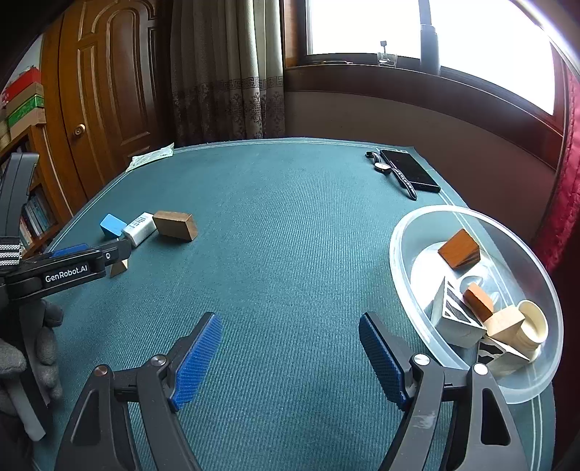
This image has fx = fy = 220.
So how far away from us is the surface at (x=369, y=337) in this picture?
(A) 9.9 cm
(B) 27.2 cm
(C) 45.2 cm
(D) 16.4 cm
A
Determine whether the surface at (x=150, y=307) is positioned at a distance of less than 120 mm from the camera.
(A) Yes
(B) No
B
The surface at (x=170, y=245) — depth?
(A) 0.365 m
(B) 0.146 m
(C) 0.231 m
C
